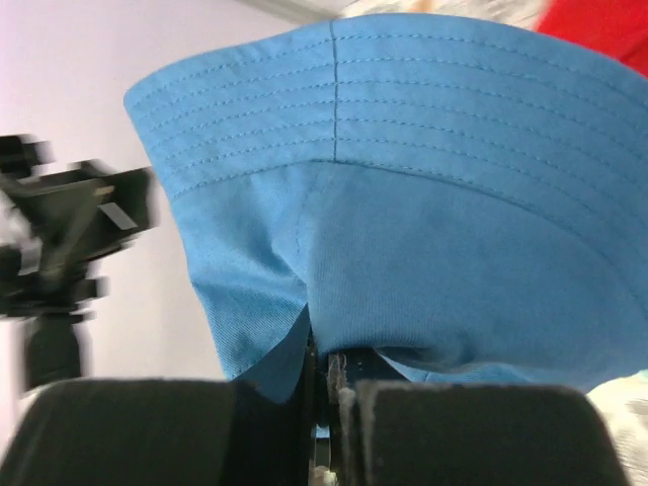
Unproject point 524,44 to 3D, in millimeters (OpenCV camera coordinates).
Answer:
(60, -62, 120)

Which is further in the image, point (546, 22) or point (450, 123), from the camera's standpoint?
point (546, 22)

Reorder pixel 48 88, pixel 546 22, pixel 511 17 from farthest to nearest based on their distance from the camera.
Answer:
1. pixel 48 88
2. pixel 511 17
3. pixel 546 22

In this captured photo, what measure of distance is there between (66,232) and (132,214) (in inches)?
2.34

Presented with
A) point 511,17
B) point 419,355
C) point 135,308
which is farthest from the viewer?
point 135,308

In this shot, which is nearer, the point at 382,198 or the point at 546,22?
the point at 382,198

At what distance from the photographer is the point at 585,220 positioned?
0.446 ft

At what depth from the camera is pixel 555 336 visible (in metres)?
0.135

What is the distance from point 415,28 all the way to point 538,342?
111 millimetres

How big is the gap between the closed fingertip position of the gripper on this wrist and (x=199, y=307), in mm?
744

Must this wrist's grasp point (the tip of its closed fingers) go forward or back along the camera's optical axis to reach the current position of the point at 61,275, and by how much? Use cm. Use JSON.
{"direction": "forward", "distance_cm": 23.3}

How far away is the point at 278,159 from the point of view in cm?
14.8

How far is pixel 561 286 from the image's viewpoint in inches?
5.36

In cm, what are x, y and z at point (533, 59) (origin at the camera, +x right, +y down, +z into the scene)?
(6.4, -5.8, 12.1)

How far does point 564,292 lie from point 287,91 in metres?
0.120

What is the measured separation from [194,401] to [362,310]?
8.2cm

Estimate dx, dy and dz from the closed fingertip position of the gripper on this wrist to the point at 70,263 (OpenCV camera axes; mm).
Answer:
(-232, -4, 206)

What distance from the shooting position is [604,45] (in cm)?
37.8

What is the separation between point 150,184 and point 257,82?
0.259 meters

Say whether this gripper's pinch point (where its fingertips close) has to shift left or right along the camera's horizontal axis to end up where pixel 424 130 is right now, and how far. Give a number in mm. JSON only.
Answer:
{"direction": "right", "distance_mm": 33}

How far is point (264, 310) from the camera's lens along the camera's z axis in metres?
0.150

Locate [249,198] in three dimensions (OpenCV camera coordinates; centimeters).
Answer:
(-3.0, -1.8, 15.1)

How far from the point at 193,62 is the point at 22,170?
0.356 m

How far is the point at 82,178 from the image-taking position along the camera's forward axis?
385mm

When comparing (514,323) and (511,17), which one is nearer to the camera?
(514,323)

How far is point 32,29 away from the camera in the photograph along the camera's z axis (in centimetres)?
59.0

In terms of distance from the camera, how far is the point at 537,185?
132 millimetres
